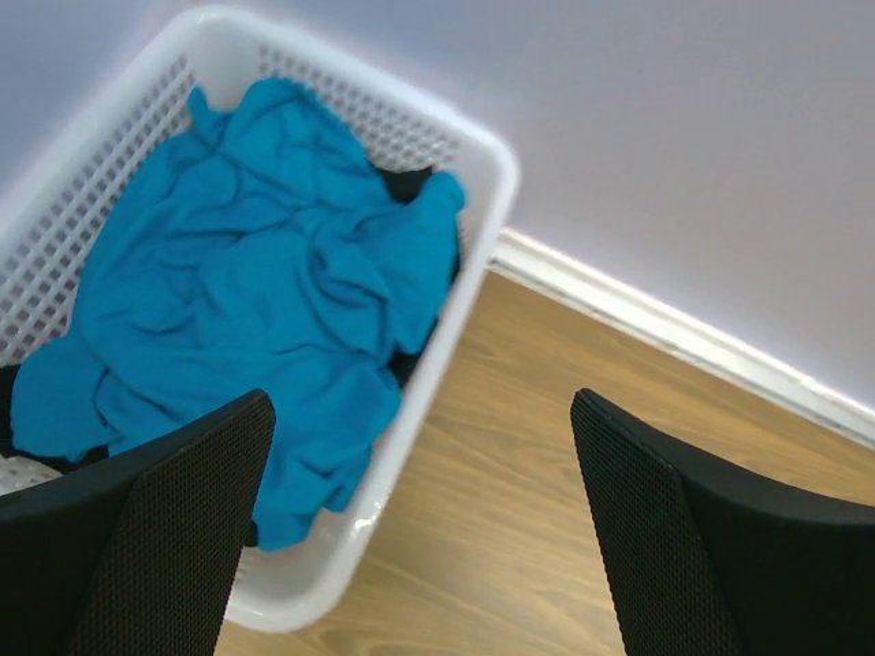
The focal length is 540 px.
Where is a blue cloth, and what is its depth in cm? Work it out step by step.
Pixel: (256, 260)
Opposite edges: (99, 235), (399, 394)
Apparent span = √((399 − 99)² + (394 − 235)²) = 340 px
True span ≈ 22.1 cm
Distance from the camera = focal length × true span ÷ apparent span = 540 × 22.1 ÷ 340 = 35.1 cm
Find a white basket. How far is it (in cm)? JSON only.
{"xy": [216, 48], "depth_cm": 37.7}
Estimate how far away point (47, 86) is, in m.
0.30
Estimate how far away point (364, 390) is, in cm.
31.4
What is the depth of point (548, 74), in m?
0.33
